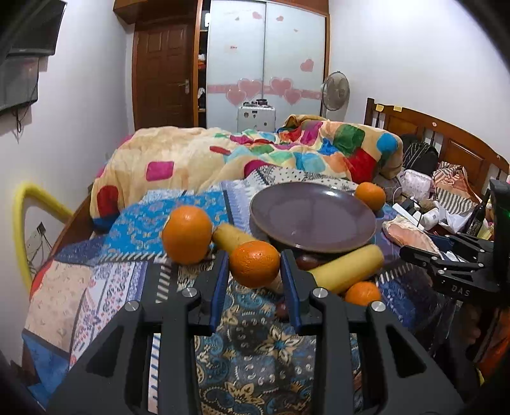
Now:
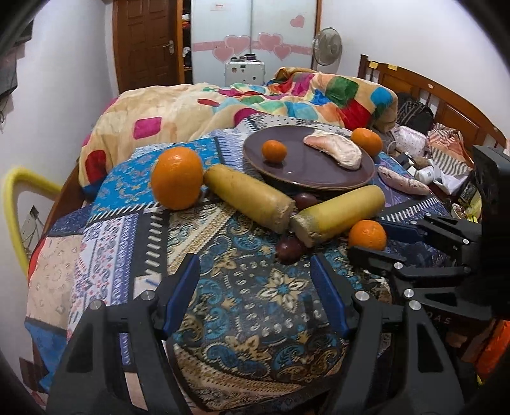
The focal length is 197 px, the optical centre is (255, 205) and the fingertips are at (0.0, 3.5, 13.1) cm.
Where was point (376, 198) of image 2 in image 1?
[375, 259]
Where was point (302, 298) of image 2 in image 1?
[296, 353]
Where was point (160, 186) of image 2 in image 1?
[170, 242]
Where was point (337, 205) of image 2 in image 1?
[336, 268]
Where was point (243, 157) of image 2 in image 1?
[250, 215]
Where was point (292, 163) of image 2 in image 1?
[296, 223]
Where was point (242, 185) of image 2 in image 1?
[247, 248]
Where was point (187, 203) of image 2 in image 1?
[195, 260]
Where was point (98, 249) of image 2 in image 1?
[108, 290]
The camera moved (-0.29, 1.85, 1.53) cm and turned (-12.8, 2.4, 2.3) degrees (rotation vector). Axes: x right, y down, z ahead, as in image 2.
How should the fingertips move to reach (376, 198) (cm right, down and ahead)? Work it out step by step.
Same point in image 1: (375, 259)
Lens distortion: too large to triangulate
Estimated depth ~ 17.6 cm
Right of the camera ~ 12.6 cm
Down from the camera ~ -0.8 cm
From the fingertips = (right, down, depth) - fingertips = (12.6, -0.8, 17.6) - (0.0, 3.5, 13.1) = (12.6, -4.3, 4.5) cm
Would the fingertips close on that exact spot? no
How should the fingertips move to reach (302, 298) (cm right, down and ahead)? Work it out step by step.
Same point in image 1: (296, 353)
Lens distortion: too large to triangulate
Estimated depth ~ 13.2 cm
Right of the camera ~ 3.5 cm
Down from the camera ~ 6.9 cm
From the fingertips = (right, down, depth) - fingertips = (3.5, 6.9, 13.2) - (0.0, 3.5, 13.1) = (3.5, 3.4, 0.1) cm
Would the fingertips close on that exact spot? no
